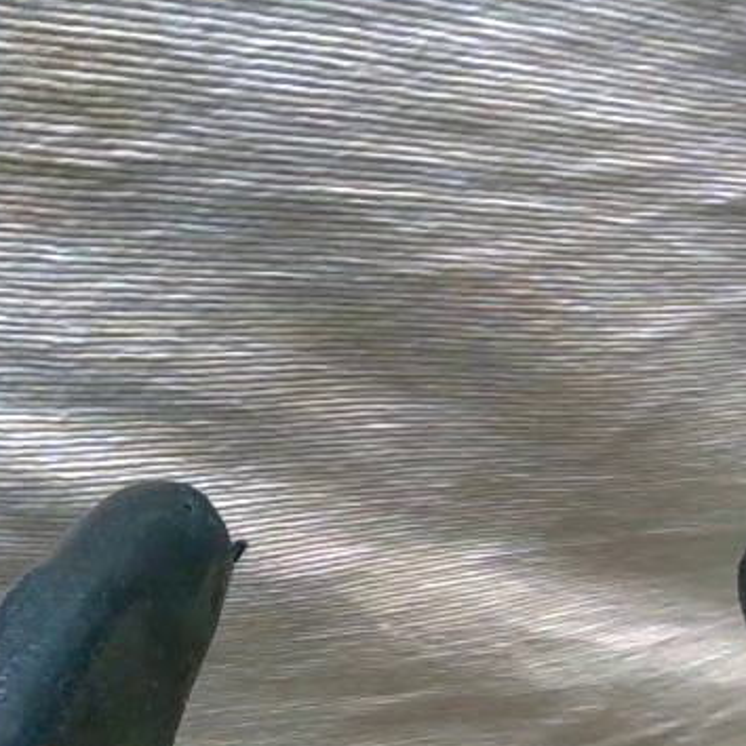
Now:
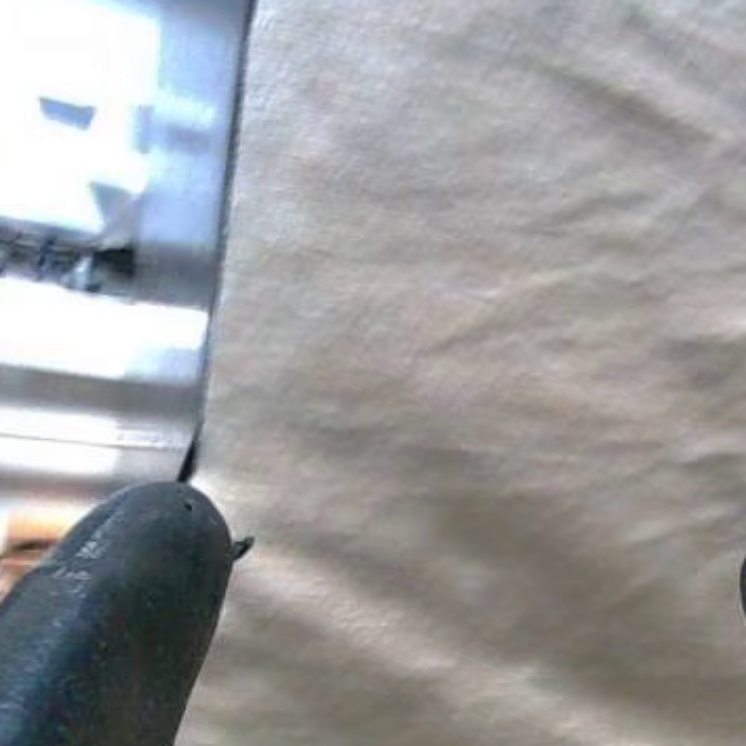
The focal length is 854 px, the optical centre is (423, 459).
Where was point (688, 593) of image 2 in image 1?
[719, 413]
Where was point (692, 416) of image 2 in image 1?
[724, 124]
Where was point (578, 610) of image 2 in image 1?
[555, 451]
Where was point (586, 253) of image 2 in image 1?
out of view
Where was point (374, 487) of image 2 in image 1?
[186, 276]
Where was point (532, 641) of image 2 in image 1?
[488, 503]
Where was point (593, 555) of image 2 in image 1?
[572, 366]
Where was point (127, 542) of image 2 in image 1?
on the gripper
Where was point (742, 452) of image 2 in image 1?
out of view
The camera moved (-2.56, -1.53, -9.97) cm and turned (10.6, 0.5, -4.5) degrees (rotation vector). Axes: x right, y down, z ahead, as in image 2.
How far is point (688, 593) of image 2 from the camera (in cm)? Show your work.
In image 1: (719, 413)
Lens distortion: small
Without the rotation = (719, 413) rotated by (-10.6, -0.5, 4.5) degrees = (710, 595)
Disparity in x = 710 - 688 = 22 px
Pixels from centre = 710 - 423 = 287 px
Depth = (focal length * move right - pixels from centre * move ahead) / disparity = (854 * (-2.56) - 287 * (-9.97)) / 22 = (-2186.24 - (-2861.39)) / 22 = 675.15 / 22 = 30.7 cm
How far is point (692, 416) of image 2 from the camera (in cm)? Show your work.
In image 1: (724, 124)
Lens distortion: small
Without the rotation = (724, 124) rotated by (-10.6, -0.5, 4.5) degrees = (719, 319)
Disparity in y = 319 - 416 = -97 px
Pixels from centre = 319 - 459 = -140 px
Depth = (focal length * move down - pixels from centre * move ahead) / disparity = (854 * (-1.53) - (-140) * (-9.97)) / (-97) = (-1306.62 - 1395.8) / (-97) = -2702.42 / (-97) = 27.9 cm
